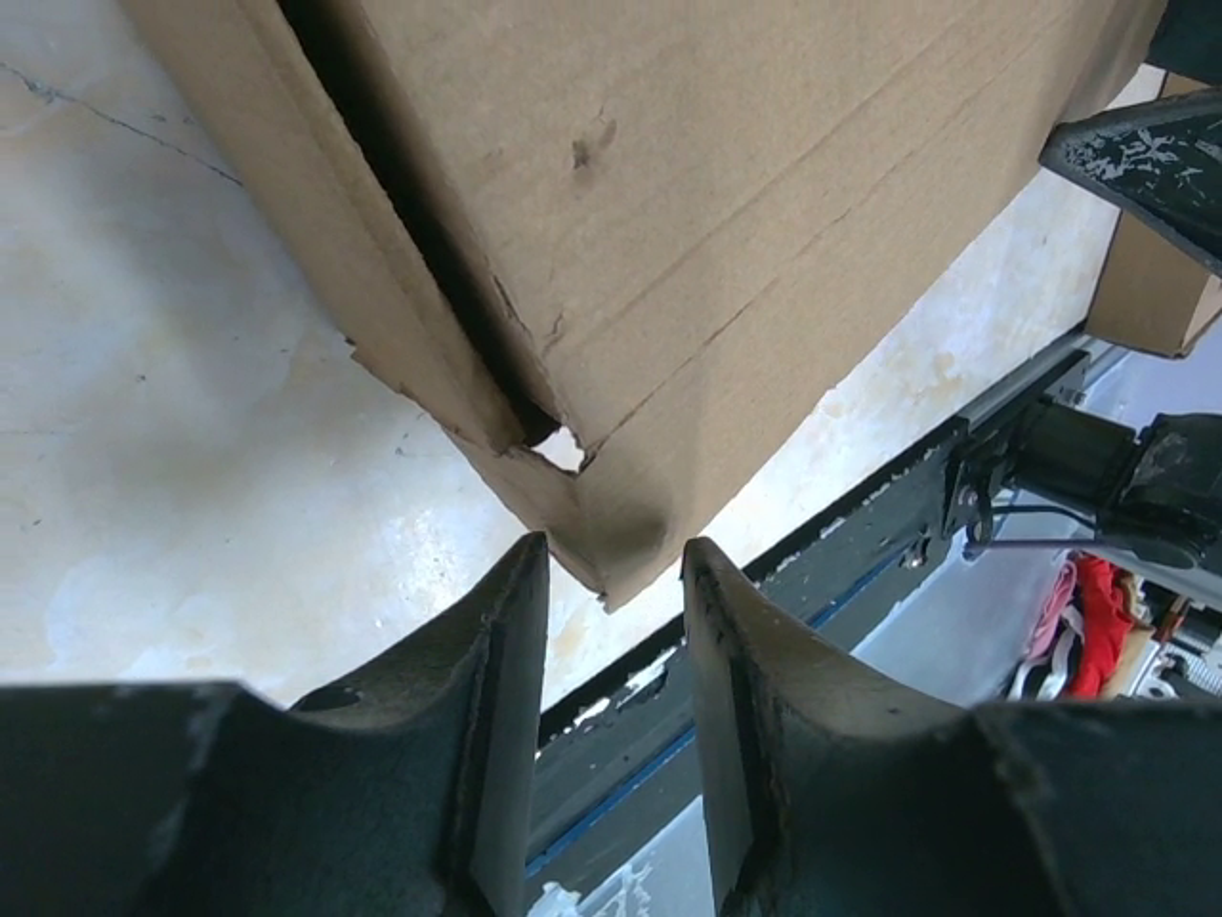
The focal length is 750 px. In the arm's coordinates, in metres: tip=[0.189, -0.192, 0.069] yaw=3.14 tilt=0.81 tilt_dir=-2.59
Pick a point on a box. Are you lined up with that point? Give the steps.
Box: pixel (621, 224)
Spot straight below the gripper: (625, 555)
Gap right in the picture: about -0.010 m
Gap up in the picture: about 0.067 m
Picture right, in the arm's axes = (cos(yaw), sin(yaw)) = (cos(3.14), sin(3.14)) = (-1.000, 0.002)
Picture up, in the arm's axes = (-sin(yaw), cos(yaw)) = (-0.002, -1.000)
Move = gap right * picture right + gap up * picture up = -0.010 * (-1.000, 0.002) + 0.067 * (-0.002, -1.000) = (0.010, -0.067) m
New position = tip + move = (0.189, -0.192) + (0.010, -0.067) = (0.199, -0.259) m
Length of the move = sqrt(0.010^2 + (-0.067)^2) = 0.068 m
Lined up (within 0.02 m)? 0.068 >= 0.02, so no
